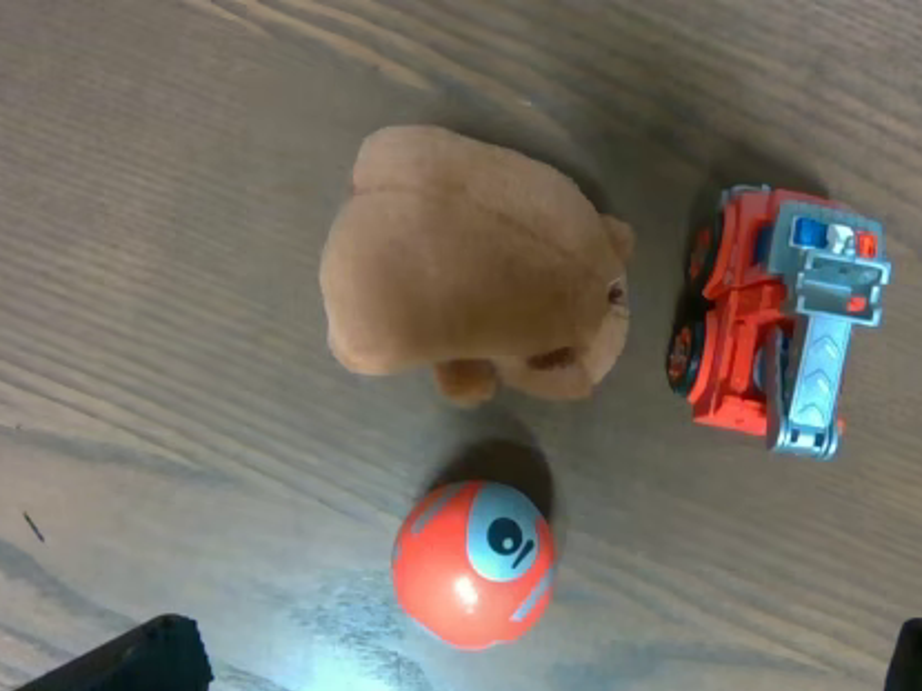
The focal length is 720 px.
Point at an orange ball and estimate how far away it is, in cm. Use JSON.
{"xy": [474, 552], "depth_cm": 23.5}
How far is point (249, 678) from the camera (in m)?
0.280
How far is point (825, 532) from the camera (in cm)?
30.2
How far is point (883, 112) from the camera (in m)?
0.323
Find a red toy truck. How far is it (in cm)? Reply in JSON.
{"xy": [789, 267], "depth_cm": 23.6}
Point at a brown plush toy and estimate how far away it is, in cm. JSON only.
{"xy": [474, 252], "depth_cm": 21.3}
